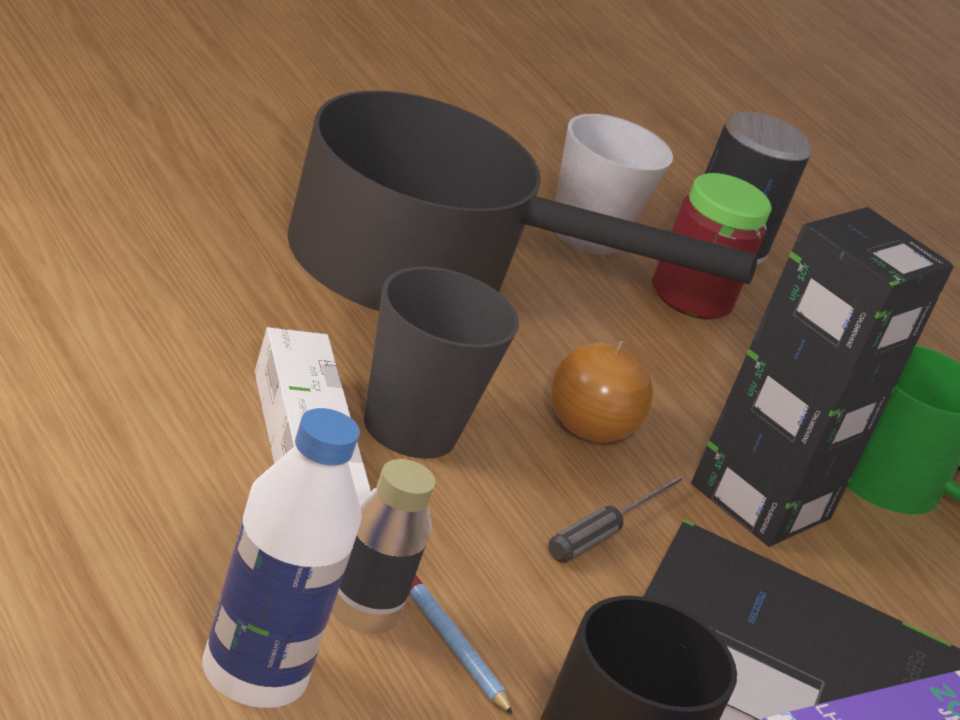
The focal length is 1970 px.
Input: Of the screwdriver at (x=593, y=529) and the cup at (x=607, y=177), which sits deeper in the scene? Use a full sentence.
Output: Comparing how far the screwdriver at (x=593, y=529) and the cup at (x=607, y=177) are from the camera, the farther is the cup.
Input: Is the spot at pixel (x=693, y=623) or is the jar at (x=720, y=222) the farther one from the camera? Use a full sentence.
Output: Of the two, the spot at pixel (x=693, y=623) and the jar at (x=720, y=222), the farther is the jar at (x=720, y=222).
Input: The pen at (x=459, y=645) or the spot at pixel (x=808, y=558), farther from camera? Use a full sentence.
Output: In terms of distance to the camera, between the pen at (x=459, y=645) and the spot at pixel (x=808, y=558) the larger belongs to the spot at pixel (x=808, y=558).
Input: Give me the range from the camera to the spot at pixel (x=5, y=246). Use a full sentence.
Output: From the lens, the spot at pixel (x=5, y=246) is about 4.4 ft away.
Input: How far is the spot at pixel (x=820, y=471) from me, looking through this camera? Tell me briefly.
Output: The spot at pixel (x=820, y=471) sits 4.2 ft from the camera.
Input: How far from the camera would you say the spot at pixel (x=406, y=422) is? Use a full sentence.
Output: Seen from the camera, the spot at pixel (x=406, y=422) lies at a depth of 4.1 ft.
